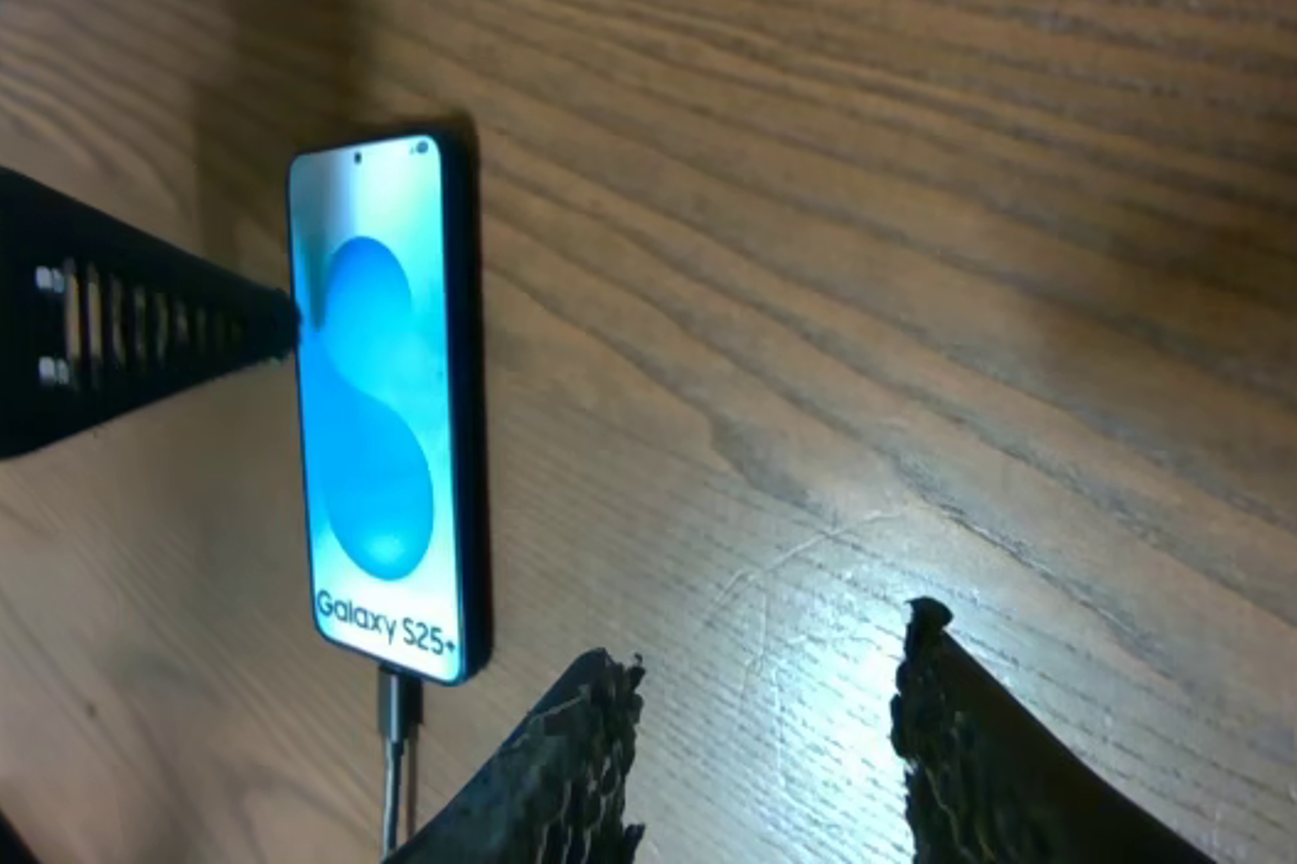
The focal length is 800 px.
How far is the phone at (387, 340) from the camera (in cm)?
23.4
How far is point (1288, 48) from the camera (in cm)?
12.6
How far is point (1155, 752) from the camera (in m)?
0.15
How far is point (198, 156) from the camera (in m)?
0.28
